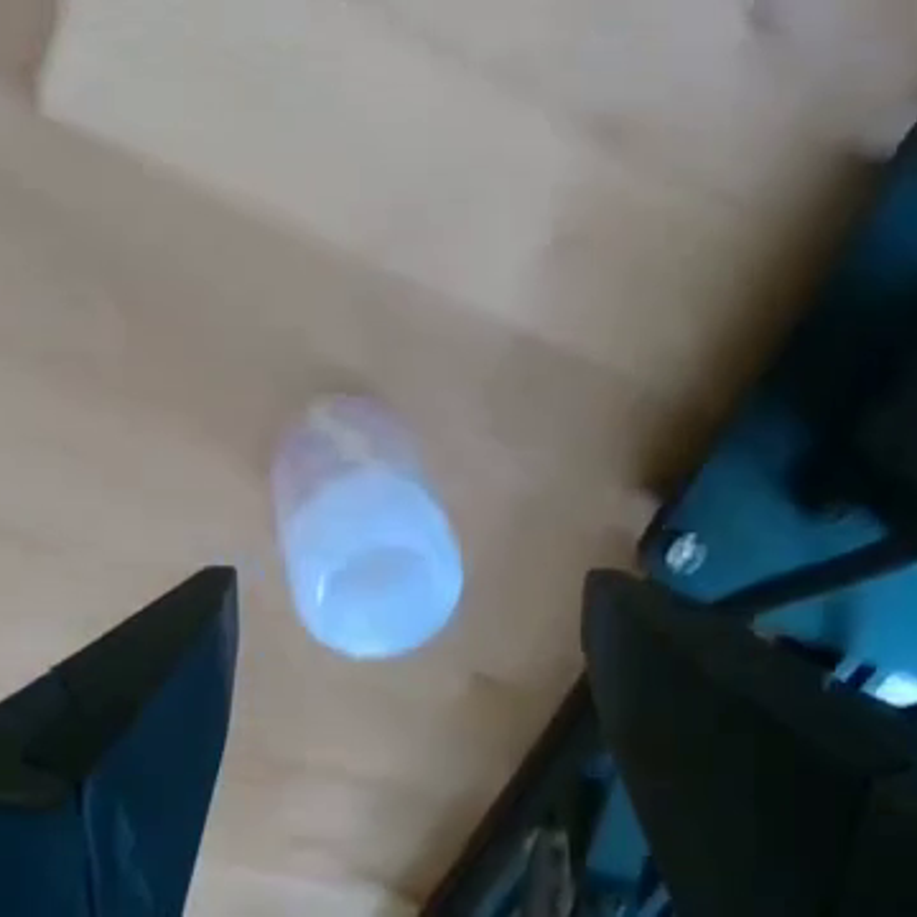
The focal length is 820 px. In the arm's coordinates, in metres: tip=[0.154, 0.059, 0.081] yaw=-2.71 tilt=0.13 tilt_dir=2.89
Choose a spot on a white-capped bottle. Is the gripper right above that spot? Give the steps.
White-capped bottle: pixel (365, 533)
Spot straight below the gripper: (354, 354)
Gap right in the image ≈ -0.004 m
Gap up in the image ≈ -0.015 m
Image right, in the arm's axes = (cos(yaw), sin(yaw)) = (cos(-2.71), sin(-2.71)) = (-0.908, -0.418)
Image up, in the arm's axes = (-sin(yaw), cos(yaw)) = (0.418, -0.908)
Move = gap right * image right + gap up * image up = -0.004 * (-0.908, -0.418) + (-0.015) * (0.418, -0.908) = (-0.003, 0.015) m
Goal = tip + move = (0.154, 0.059) + (-0.003, 0.015) = (0.151, 0.074) m
Distance to move = sqrt((-0.003)^2 + 0.015^2) = 0.015 m
Lined up (within 0.02 m)? 0.015 < 0.02, so yes
